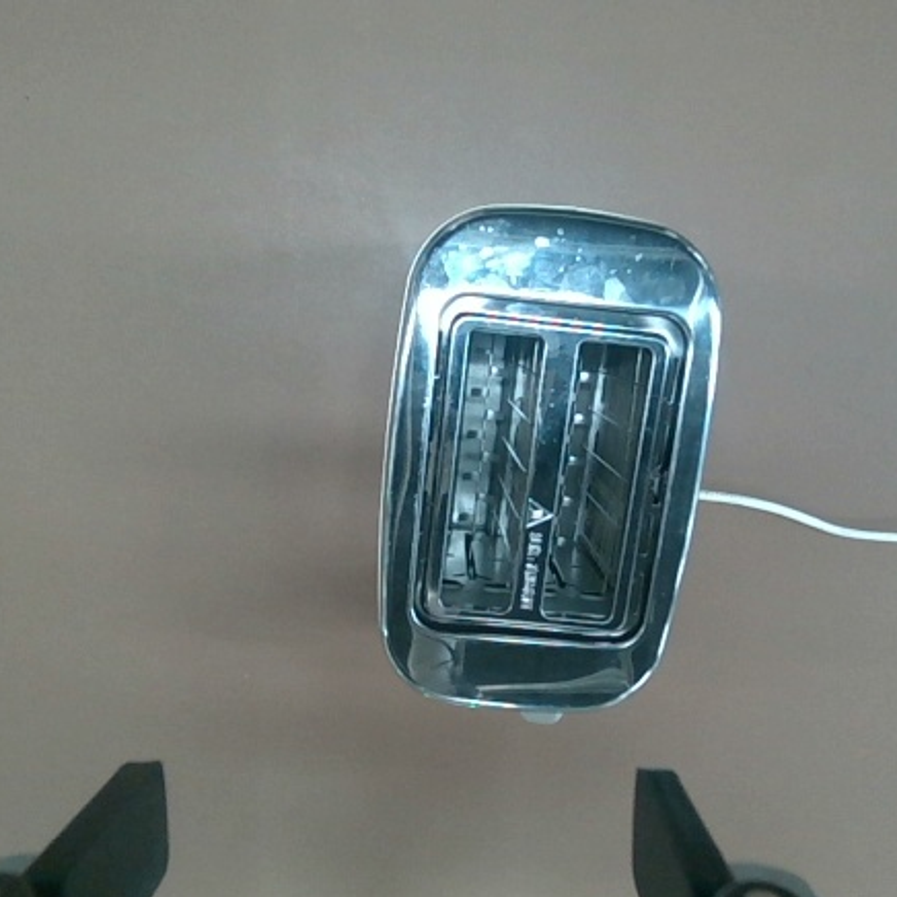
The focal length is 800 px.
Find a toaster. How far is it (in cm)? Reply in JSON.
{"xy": [554, 484], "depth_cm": 39.3}
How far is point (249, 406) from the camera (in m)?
0.555
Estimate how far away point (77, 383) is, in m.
0.549
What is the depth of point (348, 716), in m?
0.608
